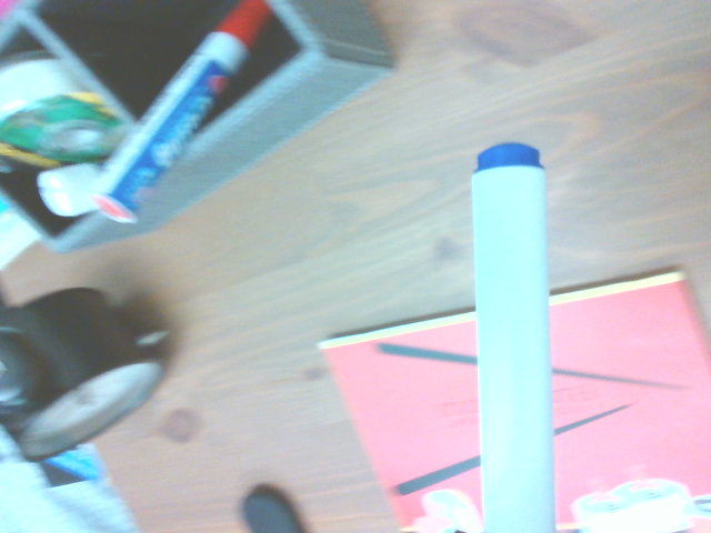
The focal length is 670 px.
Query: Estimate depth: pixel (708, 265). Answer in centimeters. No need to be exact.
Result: 25 cm.
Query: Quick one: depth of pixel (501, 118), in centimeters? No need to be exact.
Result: 27 cm.
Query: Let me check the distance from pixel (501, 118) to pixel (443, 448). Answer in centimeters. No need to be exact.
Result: 15 cm.
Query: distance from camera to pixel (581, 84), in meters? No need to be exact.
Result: 0.25 m.
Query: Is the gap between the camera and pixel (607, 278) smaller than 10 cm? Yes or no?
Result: No.
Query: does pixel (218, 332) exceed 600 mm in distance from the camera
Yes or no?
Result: No.
